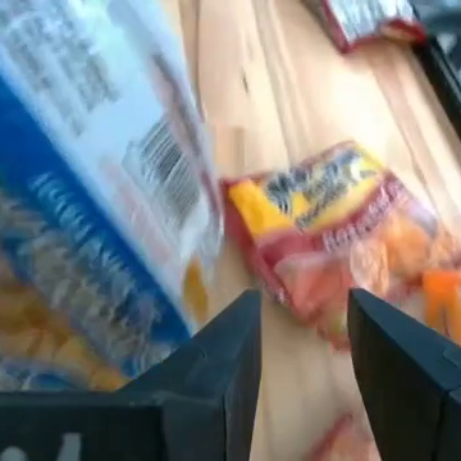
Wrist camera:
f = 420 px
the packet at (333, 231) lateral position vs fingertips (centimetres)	right: 2.8
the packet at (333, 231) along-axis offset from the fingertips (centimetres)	14.0
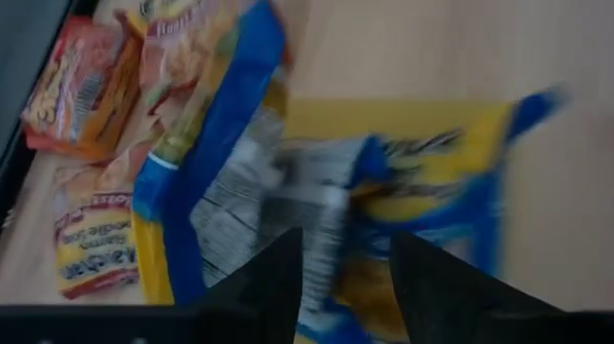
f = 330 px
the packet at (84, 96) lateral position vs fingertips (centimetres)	left: 21.3
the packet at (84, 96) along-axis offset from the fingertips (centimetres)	19.5
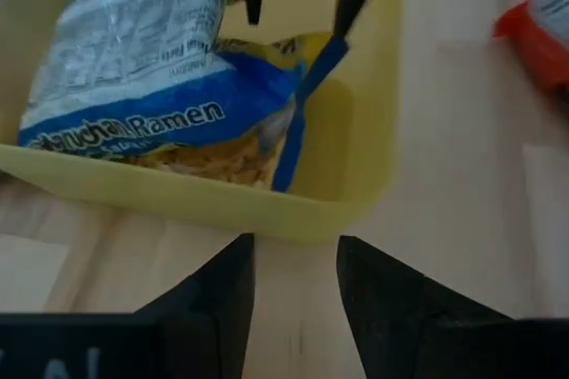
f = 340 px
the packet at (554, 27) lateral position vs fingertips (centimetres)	right: 15.0
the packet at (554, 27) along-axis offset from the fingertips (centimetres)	11.5
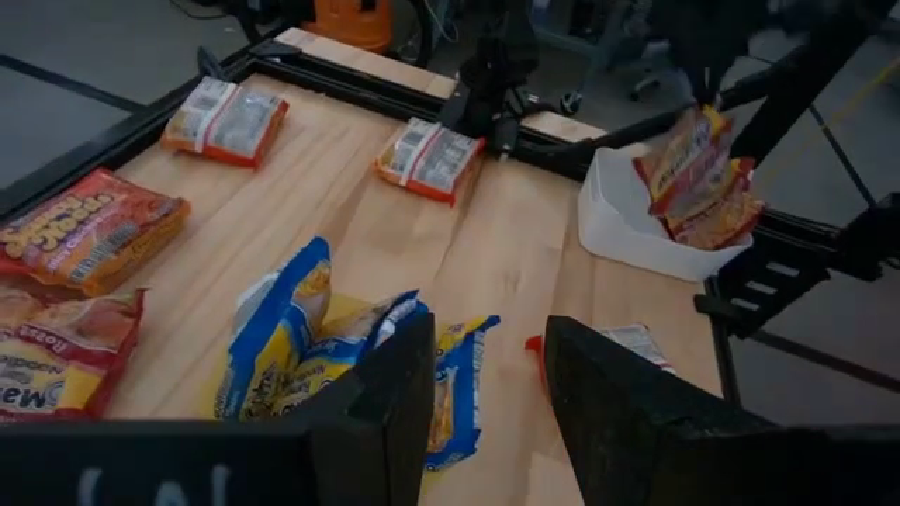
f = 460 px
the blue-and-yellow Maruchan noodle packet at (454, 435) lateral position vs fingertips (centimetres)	left: 1.0
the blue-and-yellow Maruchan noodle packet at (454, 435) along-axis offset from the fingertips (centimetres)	13.5
